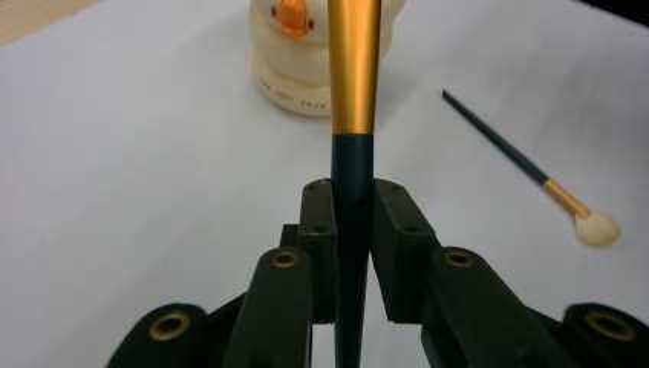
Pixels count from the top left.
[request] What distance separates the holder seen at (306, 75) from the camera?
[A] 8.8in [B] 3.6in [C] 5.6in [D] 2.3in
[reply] [A]
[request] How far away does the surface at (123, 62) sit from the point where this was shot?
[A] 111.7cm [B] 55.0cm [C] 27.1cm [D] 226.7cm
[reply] [C]
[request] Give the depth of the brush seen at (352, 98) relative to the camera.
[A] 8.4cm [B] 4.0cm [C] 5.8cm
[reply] [A]
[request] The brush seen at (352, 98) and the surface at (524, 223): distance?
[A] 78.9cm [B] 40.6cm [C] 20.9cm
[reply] [C]
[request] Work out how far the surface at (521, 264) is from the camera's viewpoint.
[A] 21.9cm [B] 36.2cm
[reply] [A]
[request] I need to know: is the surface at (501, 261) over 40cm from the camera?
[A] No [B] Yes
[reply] [A]
